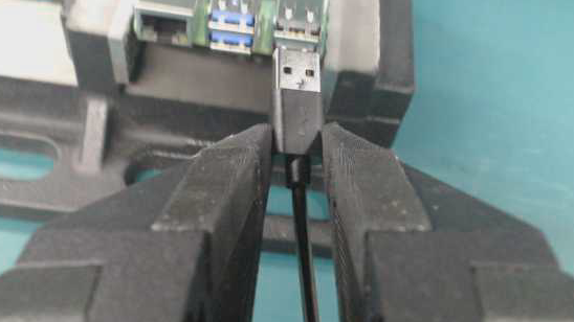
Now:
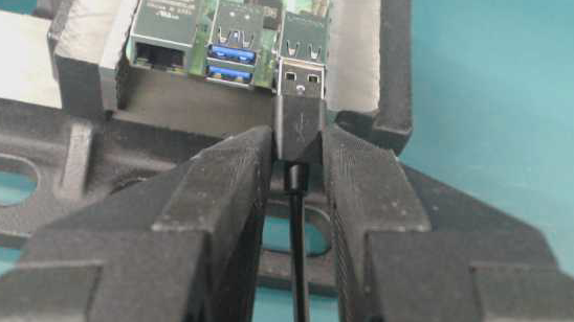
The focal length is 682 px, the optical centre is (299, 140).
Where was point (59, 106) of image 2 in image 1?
[74, 82]
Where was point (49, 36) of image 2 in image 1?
[62, 14]
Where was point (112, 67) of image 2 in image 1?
[120, 38]
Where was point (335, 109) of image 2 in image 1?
[336, 68]
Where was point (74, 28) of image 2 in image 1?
[84, 4]
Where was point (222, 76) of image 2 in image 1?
[224, 44]
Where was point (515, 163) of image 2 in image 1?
[528, 127]
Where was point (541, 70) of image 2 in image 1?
[552, 38]
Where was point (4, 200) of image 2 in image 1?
[28, 177]
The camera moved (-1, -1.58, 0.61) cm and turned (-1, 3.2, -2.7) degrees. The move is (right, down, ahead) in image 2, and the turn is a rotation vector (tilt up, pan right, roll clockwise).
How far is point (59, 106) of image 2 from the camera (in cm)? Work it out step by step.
In image 1: (74, 82)
Lens distortion: small
With the camera's turn undone = (74, 82) rotated by (1, -3.2, 2.7) degrees = (34, 57)
Disparity in y = 57 - 106 = -49 px
Pixels from centre = 57 - 140 = -83 px
Depth = (focal length * move down - pixels from centre * move ahead) / disparity = (682 * (-1.58) - (-83) * 0.61) / (-49) = (-1077.56 - (-50.63)) / (-49) = -1026.93 / (-49) = 21.0 cm
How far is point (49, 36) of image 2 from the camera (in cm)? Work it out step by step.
In image 1: (62, 14)
Lens distortion: small
With the camera's turn undone = (62, 14) rotated by (1, -3.2, 2.7) degrees = (24, -13)
Disparity in y = -13 - 36 = -49 px
Pixels from centre = -13 - 140 = -153 px
Depth = (focal length * move down - pixels from centre * move ahead) / disparity = (682 * (-1.58) - (-153) * 0.61) / (-49) = (-1077.56 - (-93.33)) / (-49) = -984.23 / (-49) = 20.1 cm
